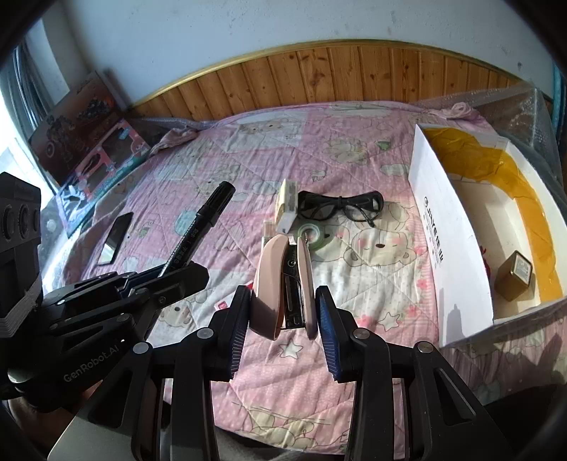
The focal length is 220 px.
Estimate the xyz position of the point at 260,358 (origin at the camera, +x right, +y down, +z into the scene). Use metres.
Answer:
(-0.028, 0.160, 0.240)

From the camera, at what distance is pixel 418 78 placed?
448 millimetres

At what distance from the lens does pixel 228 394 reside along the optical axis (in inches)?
8.50

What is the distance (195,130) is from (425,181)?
0.786 m

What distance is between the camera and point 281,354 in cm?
23.9

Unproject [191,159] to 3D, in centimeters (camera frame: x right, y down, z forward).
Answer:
(-28.2, -21.9, 61.0)

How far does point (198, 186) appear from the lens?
1.659ft

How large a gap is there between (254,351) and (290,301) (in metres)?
0.182

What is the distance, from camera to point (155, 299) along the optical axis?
0.346 feet

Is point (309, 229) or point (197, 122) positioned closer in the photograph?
point (309, 229)

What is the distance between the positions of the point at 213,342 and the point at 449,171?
450 mm

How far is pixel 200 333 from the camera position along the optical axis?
7.7cm

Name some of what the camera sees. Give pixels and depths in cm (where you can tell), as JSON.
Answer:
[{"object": "white box", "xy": [451, 248], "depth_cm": 19.3}, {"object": "small brown carton", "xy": [515, 275]}, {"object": "pink stapler", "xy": [284, 284], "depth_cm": 11.5}]

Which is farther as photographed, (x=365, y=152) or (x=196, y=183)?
(x=196, y=183)

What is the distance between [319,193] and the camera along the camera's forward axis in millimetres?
389

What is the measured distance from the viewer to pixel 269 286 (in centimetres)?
11.3

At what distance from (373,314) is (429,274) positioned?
10.1 centimetres

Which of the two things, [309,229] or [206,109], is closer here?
[309,229]
